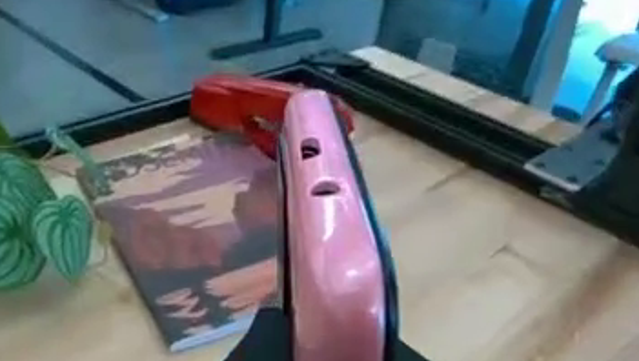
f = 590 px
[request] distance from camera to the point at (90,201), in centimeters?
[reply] 44.3 cm from the camera.
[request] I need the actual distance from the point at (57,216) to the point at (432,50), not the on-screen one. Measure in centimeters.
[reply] Around 125.4 cm.
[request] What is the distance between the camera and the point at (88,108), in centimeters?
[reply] About 243.9 cm from the camera.
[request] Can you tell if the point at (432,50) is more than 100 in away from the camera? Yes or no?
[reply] no
